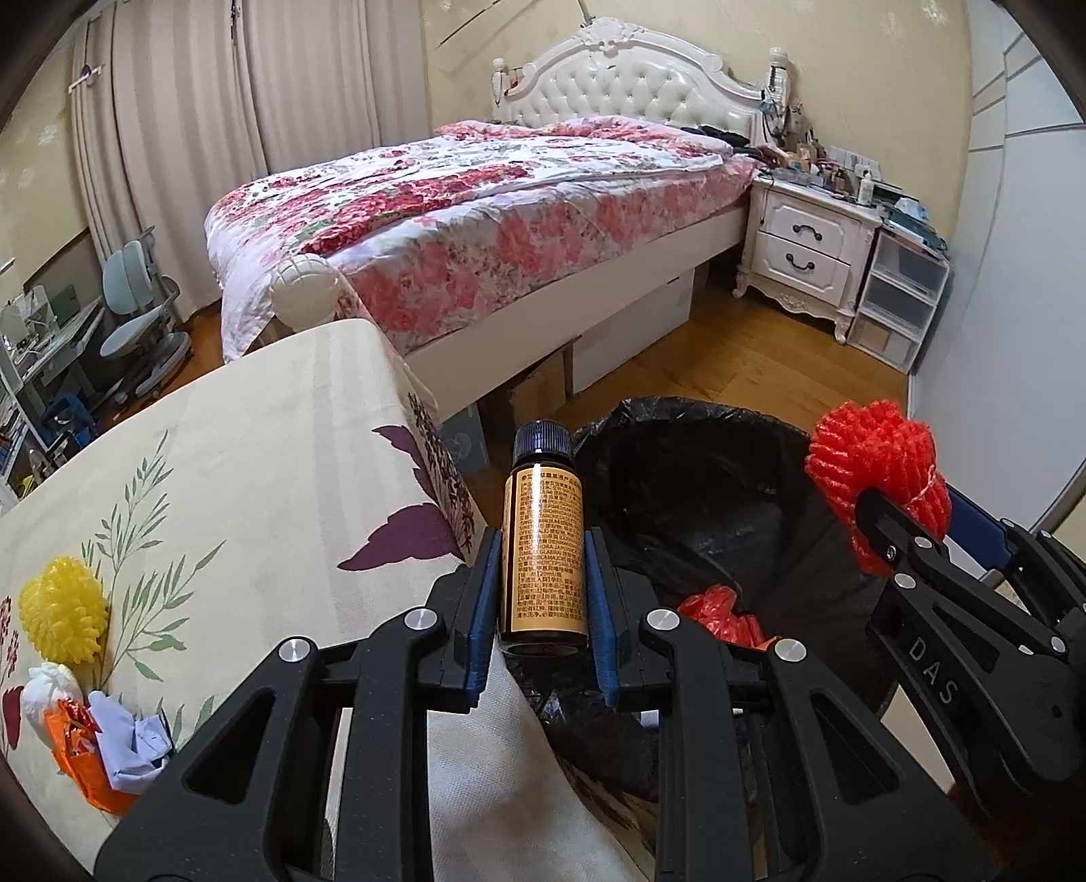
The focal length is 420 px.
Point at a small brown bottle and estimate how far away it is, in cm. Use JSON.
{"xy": [541, 614], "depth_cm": 9.3}
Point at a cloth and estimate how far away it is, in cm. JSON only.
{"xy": [439, 231], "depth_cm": 57.0}
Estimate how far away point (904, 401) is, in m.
1.12
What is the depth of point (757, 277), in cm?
150.3
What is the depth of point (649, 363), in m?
1.29
